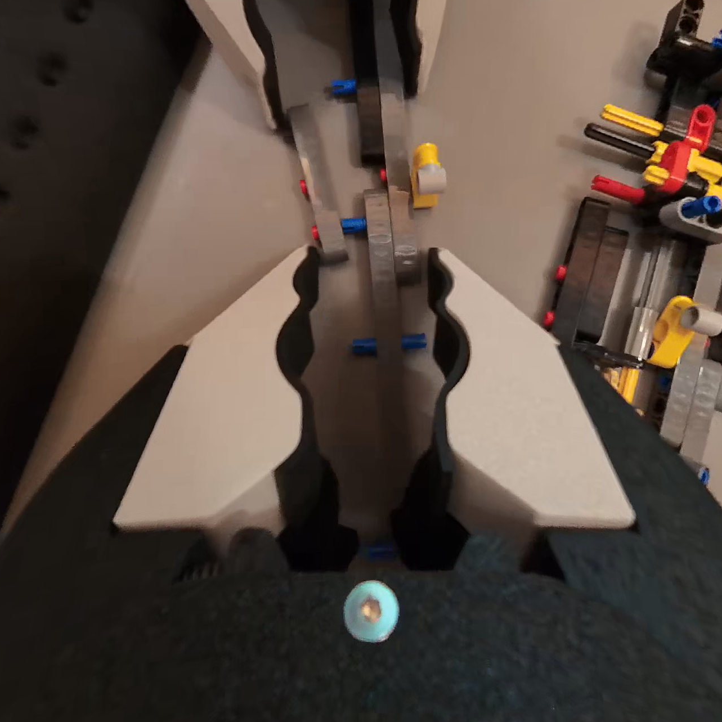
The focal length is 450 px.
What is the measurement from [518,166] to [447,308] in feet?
0.26

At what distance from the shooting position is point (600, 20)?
0.14 m

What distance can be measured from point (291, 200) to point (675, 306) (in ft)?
0.42

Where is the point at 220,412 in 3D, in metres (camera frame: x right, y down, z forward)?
(-0.024, 0.008, 0.082)

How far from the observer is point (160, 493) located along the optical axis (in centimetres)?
7.0

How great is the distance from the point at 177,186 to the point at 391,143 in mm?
75

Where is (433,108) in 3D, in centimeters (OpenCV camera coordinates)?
(2.5, -8.9, 14.8)

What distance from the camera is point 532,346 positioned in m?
0.09

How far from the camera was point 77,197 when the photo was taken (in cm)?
13.7

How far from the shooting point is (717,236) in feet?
0.41

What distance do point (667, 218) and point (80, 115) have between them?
0.18 m

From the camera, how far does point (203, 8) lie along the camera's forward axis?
0.11m

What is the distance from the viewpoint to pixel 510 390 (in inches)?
3.28

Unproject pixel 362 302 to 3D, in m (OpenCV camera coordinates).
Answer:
(0.001, -0.021, 0.153)

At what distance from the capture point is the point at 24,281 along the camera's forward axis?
0.451 ft

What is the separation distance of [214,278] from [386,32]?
10.3cm

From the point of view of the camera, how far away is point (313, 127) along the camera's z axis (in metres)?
0.14
